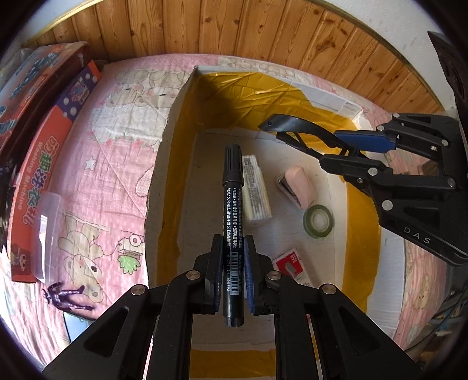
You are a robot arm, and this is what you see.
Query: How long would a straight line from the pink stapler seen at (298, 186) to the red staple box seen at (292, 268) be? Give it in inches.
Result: 4.0
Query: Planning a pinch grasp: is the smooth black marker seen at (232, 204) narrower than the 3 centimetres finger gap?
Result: Yes
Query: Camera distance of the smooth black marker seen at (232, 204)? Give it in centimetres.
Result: 12.3
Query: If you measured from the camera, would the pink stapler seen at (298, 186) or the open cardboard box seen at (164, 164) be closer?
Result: open cardboard box
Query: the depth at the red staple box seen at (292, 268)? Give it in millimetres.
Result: 199
